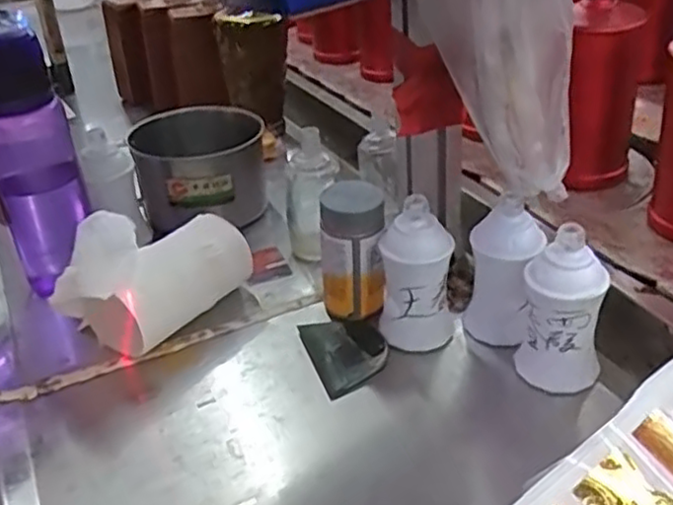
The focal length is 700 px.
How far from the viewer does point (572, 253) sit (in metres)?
0.469

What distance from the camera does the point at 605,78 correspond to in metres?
0.650

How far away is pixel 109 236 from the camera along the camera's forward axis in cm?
58.9

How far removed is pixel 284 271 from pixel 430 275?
18.9cm

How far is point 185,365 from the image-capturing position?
1.844 ft

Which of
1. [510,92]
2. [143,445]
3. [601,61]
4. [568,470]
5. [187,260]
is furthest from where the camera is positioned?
[601,61]

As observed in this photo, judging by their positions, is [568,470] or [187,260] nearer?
[568,470]

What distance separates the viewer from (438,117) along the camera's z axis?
0.551 meters

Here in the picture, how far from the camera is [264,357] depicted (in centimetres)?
56.3

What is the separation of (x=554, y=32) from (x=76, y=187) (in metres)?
0.426

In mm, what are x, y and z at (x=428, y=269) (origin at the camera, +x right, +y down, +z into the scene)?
(69, 13, 523)

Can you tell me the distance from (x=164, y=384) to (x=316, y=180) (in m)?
0.227

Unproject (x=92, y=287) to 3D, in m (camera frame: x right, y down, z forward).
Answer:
(-0.183, 0.026, 0.531)

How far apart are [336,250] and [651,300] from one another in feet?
0.814

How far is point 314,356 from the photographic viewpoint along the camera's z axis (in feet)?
1.811

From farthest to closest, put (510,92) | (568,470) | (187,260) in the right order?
(187,260) → (510,92) → (568,470)

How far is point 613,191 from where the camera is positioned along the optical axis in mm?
683

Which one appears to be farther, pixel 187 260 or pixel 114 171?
pixel 114 171

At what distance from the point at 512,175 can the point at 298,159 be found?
24.4cm

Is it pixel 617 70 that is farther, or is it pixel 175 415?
pixel 617 70

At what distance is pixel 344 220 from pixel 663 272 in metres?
0.265

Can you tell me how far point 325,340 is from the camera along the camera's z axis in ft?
1.837

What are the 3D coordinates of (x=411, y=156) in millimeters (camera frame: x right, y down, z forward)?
(61, -78, 567)
